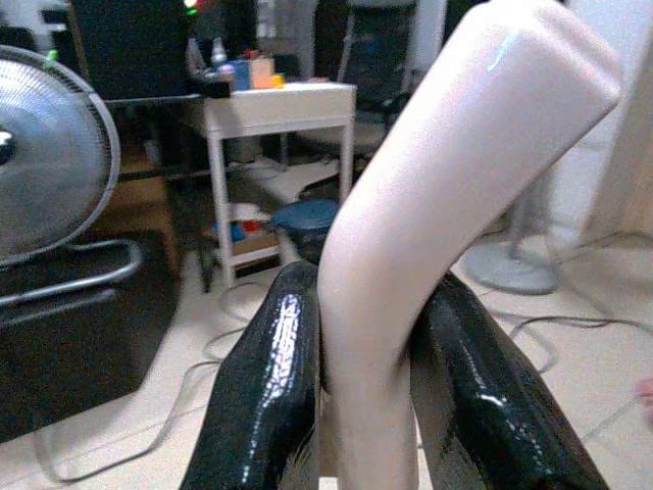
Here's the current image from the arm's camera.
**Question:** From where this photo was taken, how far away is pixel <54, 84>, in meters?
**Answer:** 0.848

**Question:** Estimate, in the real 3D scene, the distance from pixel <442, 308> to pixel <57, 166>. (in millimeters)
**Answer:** 981

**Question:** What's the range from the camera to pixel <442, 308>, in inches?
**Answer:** 2.8

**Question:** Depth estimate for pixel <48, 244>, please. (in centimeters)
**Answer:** 85.7

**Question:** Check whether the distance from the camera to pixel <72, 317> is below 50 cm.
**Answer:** no

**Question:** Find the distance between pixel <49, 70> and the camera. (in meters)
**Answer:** 0.845

